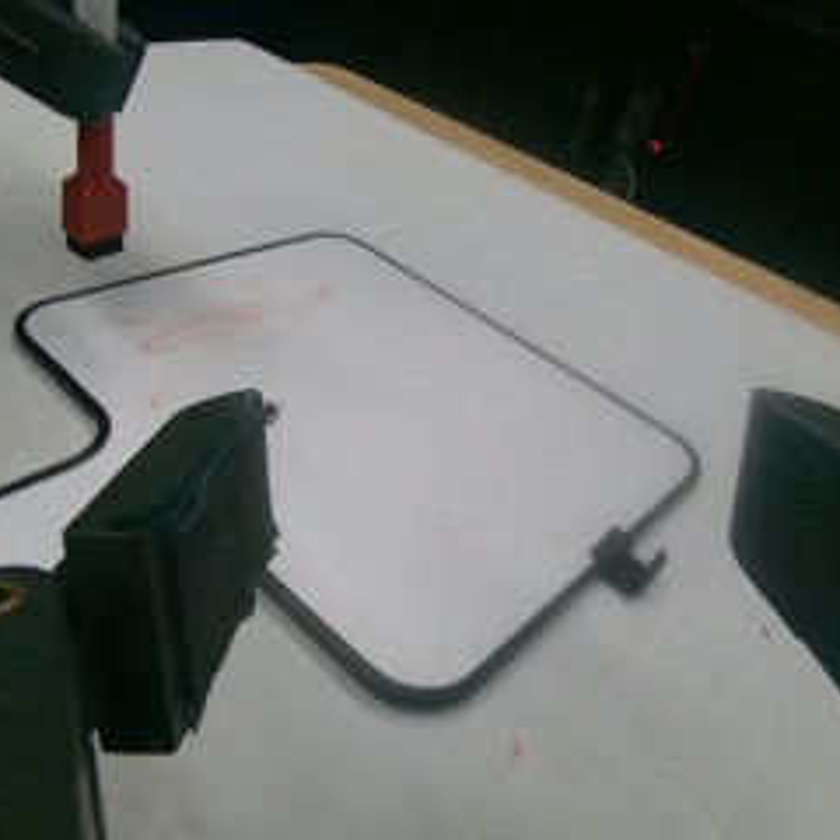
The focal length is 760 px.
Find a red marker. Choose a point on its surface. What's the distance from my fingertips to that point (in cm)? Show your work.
Where the fingertips would meet: at (503, 463), depth ~ 11.2 cm
Red marker: at (96, 197), depth ~ 22.4 cm
Ahead = object depth - fingertip depth = 22.4 - 11.2 = 11.2 cm
Right of the fingertips ~ -11.1 cm
Down from the fingertips ~ -7.2 cm
Distance = sqrt(ahead**2 + right**2 + down**2) = sqrt(11.2**2 + (-11.1)**2 + (-7.2)**2) = 17.3 cm
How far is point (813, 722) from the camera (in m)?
0.200
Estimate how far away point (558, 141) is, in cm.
174.7
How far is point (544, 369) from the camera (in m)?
0.304
